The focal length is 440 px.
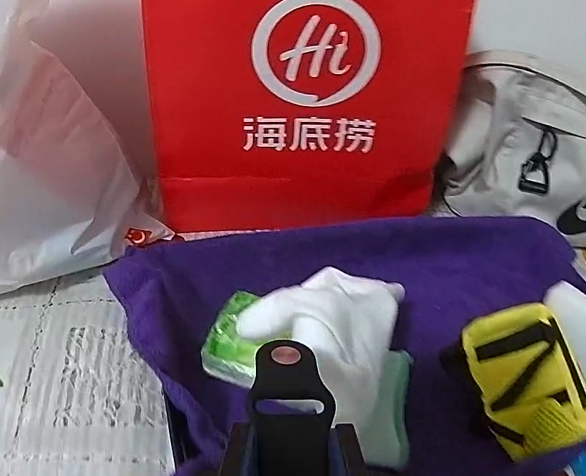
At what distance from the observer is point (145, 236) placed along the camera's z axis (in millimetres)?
339

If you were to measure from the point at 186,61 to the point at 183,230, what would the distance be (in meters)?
0.146

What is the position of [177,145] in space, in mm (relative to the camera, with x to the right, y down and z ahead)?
(-84, -71, 312)

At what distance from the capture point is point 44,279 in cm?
28.0

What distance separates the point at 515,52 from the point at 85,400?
41.8 cm

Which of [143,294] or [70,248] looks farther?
[70,248]

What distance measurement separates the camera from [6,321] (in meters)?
0.266

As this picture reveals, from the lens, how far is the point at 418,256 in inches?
13.47

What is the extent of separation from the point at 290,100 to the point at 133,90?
0.160 m

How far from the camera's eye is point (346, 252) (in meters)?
0.323

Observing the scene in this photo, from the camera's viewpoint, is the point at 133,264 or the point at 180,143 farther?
the point at 180,143

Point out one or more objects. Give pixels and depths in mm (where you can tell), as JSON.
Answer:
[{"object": "red Haidilao paper bag", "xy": [306, 59], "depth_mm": 280}, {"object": "purple towel", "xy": [370, 273]}]

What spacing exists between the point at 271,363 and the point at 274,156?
214 millimetres

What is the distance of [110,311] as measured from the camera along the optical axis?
0.284 m

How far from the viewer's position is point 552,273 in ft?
1.089

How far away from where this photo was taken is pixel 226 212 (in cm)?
35.3

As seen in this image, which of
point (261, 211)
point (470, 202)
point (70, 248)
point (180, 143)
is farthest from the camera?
point (470, 202)

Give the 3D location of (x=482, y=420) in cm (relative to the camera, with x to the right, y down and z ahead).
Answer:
(11.5, 10.5, 22.9)
